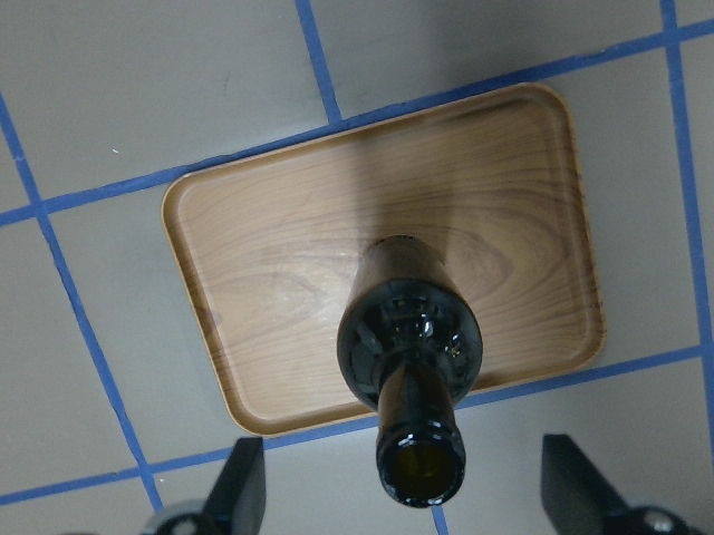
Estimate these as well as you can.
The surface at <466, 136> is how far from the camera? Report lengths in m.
0.376 m.
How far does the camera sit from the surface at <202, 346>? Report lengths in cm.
42.3 cm.
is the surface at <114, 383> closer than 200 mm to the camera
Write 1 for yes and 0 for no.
0
